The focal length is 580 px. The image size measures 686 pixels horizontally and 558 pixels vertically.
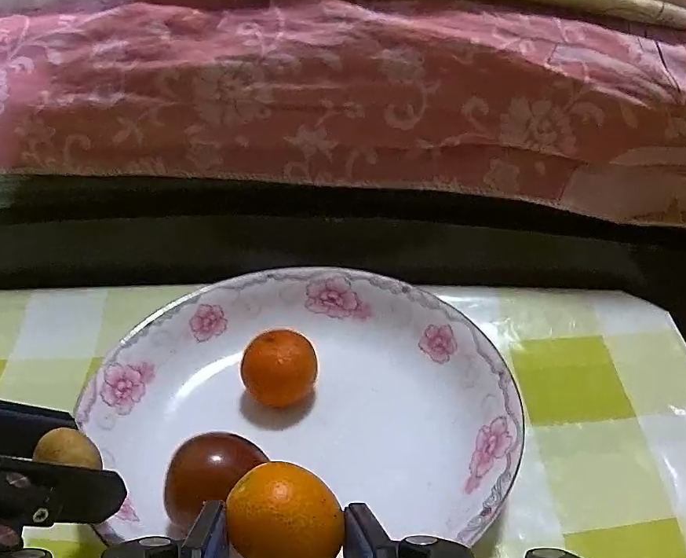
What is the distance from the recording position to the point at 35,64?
302mm

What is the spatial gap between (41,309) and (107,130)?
0.377 ft

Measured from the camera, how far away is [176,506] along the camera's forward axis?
18.6 centimetres

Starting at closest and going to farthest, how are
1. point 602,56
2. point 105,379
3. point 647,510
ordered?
point 647,510 < point 105,379 < point 602,56

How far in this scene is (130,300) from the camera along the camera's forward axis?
0.32 metres

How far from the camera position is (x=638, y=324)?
0.30 m

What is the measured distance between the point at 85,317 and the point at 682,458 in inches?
12.77

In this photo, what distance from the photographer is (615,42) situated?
0.29 metres

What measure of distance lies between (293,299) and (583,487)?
16.6 centimetres

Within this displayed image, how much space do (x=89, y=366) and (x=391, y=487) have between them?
0.17 m

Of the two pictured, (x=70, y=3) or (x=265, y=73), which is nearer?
(x=265, y=73)

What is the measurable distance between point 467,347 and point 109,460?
161 mm

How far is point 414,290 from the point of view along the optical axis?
0.920ft

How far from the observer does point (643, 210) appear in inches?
12.03

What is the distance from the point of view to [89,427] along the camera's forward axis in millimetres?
219

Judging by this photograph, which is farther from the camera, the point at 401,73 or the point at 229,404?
the point at 401,73

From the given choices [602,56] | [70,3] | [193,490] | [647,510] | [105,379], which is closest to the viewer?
[193,490]

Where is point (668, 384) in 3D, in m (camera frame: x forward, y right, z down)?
(0.264, 0.169, 0.047)

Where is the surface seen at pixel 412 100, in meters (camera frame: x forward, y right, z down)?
(0.296, 0.037, -0.095)

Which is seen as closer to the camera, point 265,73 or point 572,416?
point 572,416

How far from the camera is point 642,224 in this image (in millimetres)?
313

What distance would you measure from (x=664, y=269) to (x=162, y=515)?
0.30 metres

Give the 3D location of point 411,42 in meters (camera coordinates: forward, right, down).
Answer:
(0.287, 0.037, -0.124)
